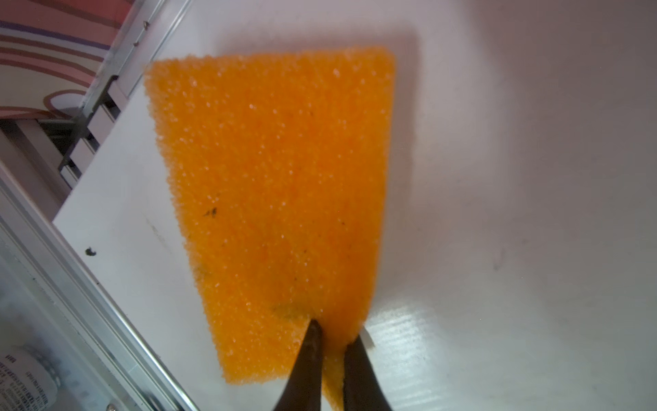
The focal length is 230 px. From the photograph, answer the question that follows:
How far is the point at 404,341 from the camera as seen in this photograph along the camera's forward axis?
97mm

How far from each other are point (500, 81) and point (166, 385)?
0.792ft

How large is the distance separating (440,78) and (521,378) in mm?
107

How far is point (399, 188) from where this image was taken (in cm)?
8.0

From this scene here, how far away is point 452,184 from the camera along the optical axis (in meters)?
0.07

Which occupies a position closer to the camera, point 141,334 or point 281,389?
point 281,389

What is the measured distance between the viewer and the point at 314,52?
7.4 centimetres

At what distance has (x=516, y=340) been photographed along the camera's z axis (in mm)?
84

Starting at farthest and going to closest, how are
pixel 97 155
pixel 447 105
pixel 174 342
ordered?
pixel 174 342 → pixel 97 155 → pixel 447 105

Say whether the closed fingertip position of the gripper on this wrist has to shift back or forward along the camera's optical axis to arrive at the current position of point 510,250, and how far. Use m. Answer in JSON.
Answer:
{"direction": "back", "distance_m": 0.018}

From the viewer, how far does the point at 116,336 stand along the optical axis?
15.9 centimetres

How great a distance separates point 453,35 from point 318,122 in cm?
4.4

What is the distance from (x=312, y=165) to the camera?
0.241 ft

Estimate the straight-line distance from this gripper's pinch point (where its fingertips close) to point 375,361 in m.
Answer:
0.03

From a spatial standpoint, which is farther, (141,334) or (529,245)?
(141,334)

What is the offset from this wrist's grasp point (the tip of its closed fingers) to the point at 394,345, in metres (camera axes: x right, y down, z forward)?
(0.028, 0.007, 0.005)

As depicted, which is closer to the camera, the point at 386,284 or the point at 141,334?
the point at 386,284

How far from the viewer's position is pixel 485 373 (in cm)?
9.1

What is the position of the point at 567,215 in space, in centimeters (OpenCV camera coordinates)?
(7.1, 0.4, 6.9)

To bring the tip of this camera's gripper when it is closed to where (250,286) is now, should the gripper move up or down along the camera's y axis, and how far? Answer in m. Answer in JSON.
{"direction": "up", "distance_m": 0.020}

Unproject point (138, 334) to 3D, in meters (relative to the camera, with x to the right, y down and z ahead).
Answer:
(-0.127, 0.082, 0.152)

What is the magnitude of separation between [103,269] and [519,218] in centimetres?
21.5

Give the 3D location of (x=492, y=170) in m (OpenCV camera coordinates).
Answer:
(0.050, -0.009, 0.071)

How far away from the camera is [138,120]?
102 millimetres

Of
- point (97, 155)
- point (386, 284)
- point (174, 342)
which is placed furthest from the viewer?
point (174, 342)

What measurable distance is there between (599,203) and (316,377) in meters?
0.09

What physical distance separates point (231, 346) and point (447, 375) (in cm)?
9.2
